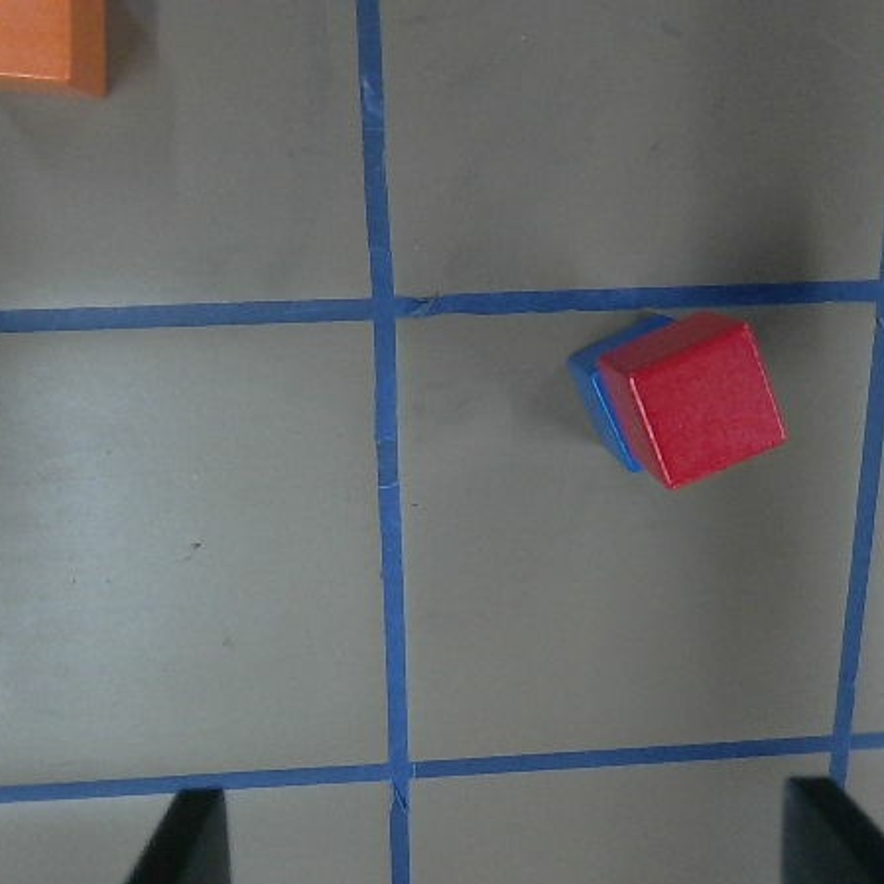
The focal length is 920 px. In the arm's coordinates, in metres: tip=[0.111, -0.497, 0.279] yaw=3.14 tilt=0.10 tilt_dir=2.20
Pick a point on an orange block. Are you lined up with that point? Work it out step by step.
Orange block: at (0, 44)
Where the gripper would land: (420, 479)
Gap right in the image ≈ -0.151 m
Gap up in the image ≈ 0.181 m
Image right, in the arm's axes = (cos(yaw), sin(yaw)) = (cos(3.14), sin(3.14)) = (-1.000, 0.002)
Image up, in the arm's axes = (-sin(yaw), cos(yaw)) = (-0.002, -1.000)
Move = gap right * image right + gap up * image up = -0.151 * (-1.000, 0.002) + 0.181 * (-0.002, -1.000) = (0.151, -0.181) m
Target = tip + move = (0.111, -0.497) + (0.151, -0.181) = (0.262, -0.678) m
Length of the move = sqrt(0.151^2 + (-0.181)^2) = 0.236 m
Lined up (within 0.02 m)? 0.236 >= 0.02, so no
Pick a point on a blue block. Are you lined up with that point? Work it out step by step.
Blue block: at (581, 365)
Where the gripper would land: (420, 479)
Gap right in the image ≈ 0.072 m
Gap up in the image ≈ 0.054 m
Image right, in the arm's axes = (cos(yaw), sin(yaw)) = (cos(3.14), sin(3.14)) = (-1.000, 0.002)
Image up, in the arm's axes = (-sin(yaw), cos(yaw)) = (-0.002, -1.000)
Move = gap right * image right + gap up * image up = 0.072 * (-1.000, 0.002) + 0.054 * (-0.002, -1.000) = (-0.072, -0.054) m
Target = tip + move = (0.111, -0.497) + (-0.072, -0.054) = (0.039, -0.551) m
Length of the move = sqrt((-0.072)^2 + (-0.054)^2) = 0.090 m
Lined up (within 0.02 m)? 0.090 >= 0.02, so no
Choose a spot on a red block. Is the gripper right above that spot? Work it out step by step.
Red block: at (688, 384)
Where the gripper would land: (420, 479)
Gap right in the image ≈ 0.096 m
Gap up in the image ≈ 0.052 m
Image right, in the arm's axes = (cos(yaw), sin(yaw)) = (cos(3.14), sin(3.14)) = (-1.000, 0.002)
Image up, in the arm's axes = (-sin(yaw), cos(yaw)) = (-0.002, -1.000)
Move = gap right * image right + gap up * image up = 0.096 * (-1.000, 0.002) + 0.052 * (-0.002, -1.000) = (-0.096, -0.052) m
Target = tip + move = (0.111, -0.497) + (-0.096, -0.052) = (0.015, -0.549) m
Length of the move = sqrt((-0.096)^2 + (-0.052)^2) = 0.109 m
Lined up (within 0.02 m)? 0.109 >= 0.02, so no
